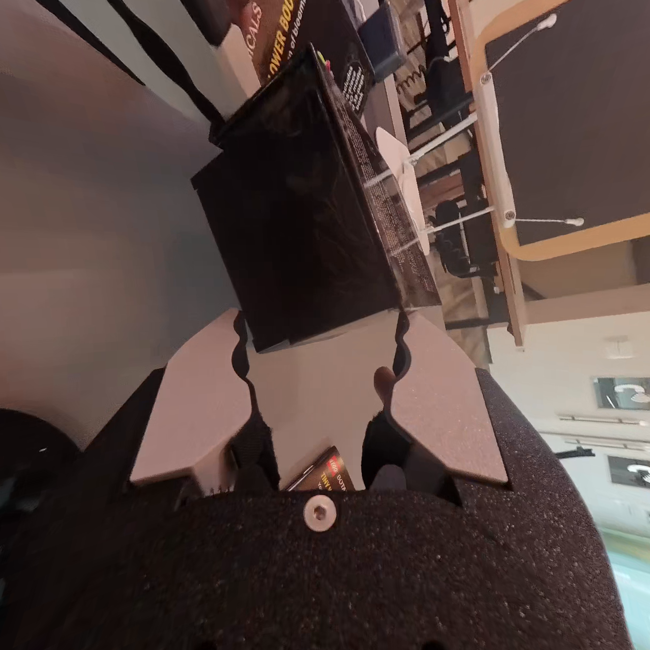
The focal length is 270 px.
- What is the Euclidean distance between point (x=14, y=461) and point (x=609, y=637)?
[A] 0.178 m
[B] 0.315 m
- A
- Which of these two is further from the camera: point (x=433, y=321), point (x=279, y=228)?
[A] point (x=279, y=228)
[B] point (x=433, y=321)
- B
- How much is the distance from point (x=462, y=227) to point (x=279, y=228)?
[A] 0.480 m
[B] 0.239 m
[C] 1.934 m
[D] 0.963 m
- C
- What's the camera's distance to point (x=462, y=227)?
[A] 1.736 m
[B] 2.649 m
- A
